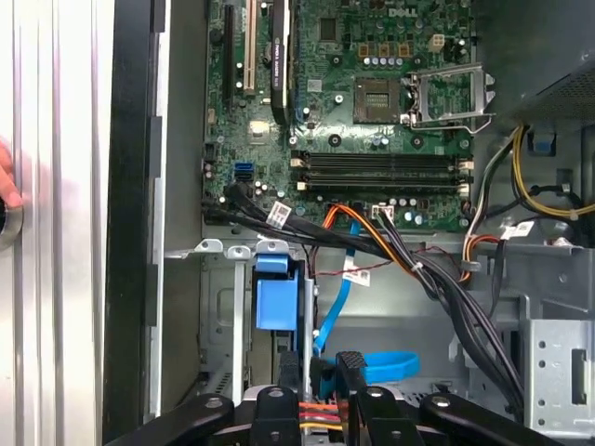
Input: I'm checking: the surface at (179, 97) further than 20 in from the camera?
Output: nope
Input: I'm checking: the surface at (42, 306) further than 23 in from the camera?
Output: nope
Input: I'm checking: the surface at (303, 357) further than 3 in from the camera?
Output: yep
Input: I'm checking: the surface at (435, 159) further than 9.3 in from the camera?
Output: yep
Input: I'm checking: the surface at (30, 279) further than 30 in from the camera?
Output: nope
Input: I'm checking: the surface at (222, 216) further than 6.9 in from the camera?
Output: yep
